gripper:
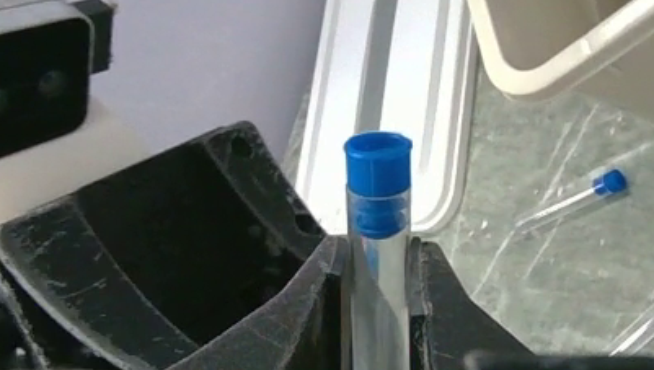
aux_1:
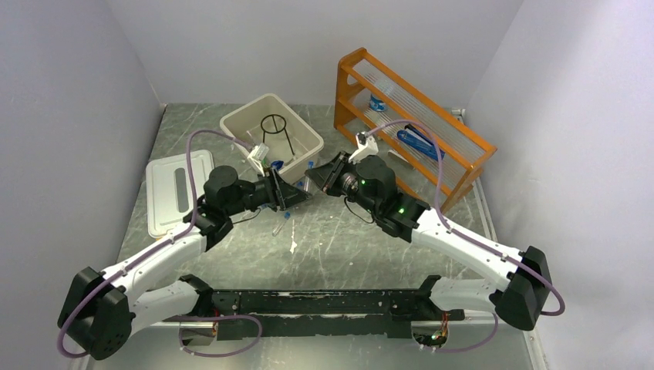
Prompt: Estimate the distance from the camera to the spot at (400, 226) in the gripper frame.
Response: 14.1 cm

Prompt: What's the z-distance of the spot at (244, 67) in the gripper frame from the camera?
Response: 74.1 cm

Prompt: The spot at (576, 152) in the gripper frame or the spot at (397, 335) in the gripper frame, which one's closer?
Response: the spot at (397, 335) in the gripper frame

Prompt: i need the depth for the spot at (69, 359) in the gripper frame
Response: 18.2 cm

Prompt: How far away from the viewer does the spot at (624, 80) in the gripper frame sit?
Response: 29.9 cm

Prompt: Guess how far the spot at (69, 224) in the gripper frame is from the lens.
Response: 19.0 cm

